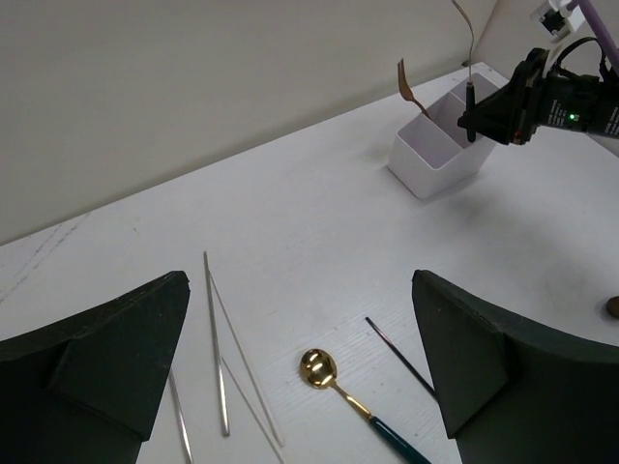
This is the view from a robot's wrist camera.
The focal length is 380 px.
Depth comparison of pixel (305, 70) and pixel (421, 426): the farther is pixel (305, 70).
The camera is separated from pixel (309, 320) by 48.2 centimeters.
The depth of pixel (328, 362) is 44.6 centimeters.
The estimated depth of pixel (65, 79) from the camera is 40.6 centimeters.
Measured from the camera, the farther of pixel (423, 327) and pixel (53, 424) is pixel (423, 327).
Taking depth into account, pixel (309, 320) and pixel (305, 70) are 38.9 centimeters apart.
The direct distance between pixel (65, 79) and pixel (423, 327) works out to 45.7 centimeters.
